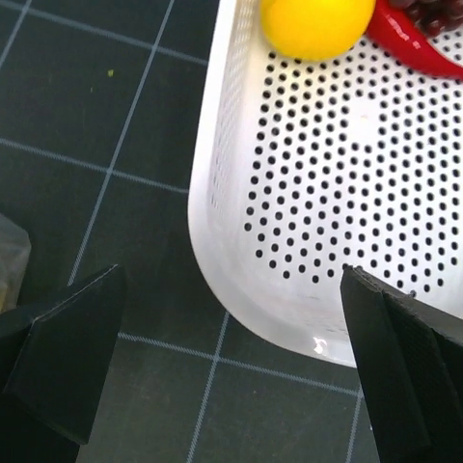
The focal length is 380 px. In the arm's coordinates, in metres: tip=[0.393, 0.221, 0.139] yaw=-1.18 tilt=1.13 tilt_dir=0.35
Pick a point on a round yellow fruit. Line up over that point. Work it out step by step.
Round yellow fruit: pixel (316, 21)
Going straight down, the gripper lands at: (226, 286)
Offset right in the picture ≈ 0.059 m
Offset up in the picture ≈ 0.182 m
Picture right, in the arm's axes = (cos(yaw), sin(yaw)) = (cos(-1.18), sin(-1.18)) = (0.381, -0.925)
Picture up, in the arm's axes = (-sin(yaw), cos(yaw)) = (0.925, 0.381)
Move = offset right × picture right + offset up × picture up = 0.059 × (0.381, -0.925) + 0.182 × (0.925, 0.381) = (0.191, 0.015) m
New position = tip + move = (0.393, 0.221) + (0.191, 0.015) = (0.584, 0.236) m
Distance to move = √(0.191² + 0.015²) = 0.192 m
Already lined up (within 0.02 m)? 0.192 ≥ 0.02, so no
